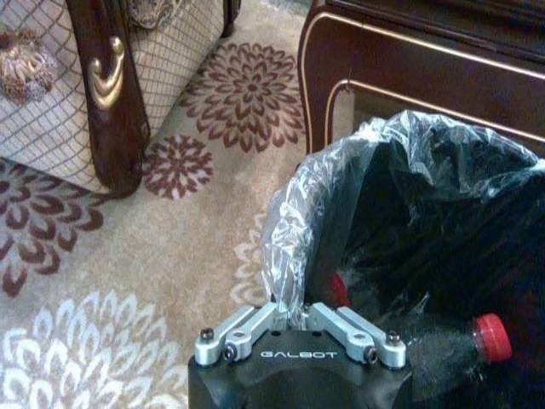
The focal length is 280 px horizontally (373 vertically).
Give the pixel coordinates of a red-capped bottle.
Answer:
(476, 340)

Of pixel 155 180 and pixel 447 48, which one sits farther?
pixel 155 180

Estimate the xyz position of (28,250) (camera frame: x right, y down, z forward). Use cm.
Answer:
(-59.7, 8.2, 66.0)

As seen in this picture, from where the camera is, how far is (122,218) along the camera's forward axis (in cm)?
73.8

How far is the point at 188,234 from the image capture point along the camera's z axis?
2.412ft

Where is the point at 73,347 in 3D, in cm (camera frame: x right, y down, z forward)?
(-42.1, 22.1, 56.8)

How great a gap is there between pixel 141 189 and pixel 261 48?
2.498ft

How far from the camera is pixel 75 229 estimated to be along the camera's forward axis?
705 mm

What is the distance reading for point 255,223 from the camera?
2.549ft

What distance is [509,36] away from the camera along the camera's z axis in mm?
493

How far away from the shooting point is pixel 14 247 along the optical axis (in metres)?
0.661

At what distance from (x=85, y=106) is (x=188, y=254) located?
332 millimetres

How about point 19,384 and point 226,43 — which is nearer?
point 19,384

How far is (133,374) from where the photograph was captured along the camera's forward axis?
21.87 inches

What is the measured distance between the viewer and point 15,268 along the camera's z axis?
636 mm

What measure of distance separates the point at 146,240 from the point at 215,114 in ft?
1.432

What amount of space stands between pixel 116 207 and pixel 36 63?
15.34 inches
